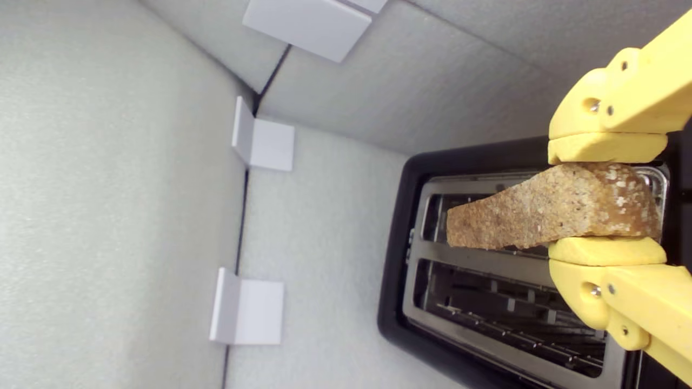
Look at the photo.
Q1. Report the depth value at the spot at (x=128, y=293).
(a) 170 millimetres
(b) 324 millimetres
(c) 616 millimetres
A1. (b) 324 millimetres

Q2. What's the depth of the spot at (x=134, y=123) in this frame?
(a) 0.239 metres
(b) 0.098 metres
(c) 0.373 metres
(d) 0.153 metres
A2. (c) 0.373 metres

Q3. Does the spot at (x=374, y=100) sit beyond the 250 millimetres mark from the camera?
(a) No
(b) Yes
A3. (b) Yes

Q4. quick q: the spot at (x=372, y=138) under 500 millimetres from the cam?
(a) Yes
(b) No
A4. (b) No

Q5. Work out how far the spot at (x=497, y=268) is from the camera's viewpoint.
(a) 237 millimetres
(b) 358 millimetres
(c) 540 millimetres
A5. (b) 358 millimetres

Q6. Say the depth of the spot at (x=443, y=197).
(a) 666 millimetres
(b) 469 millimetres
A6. (b) 469 millimetres

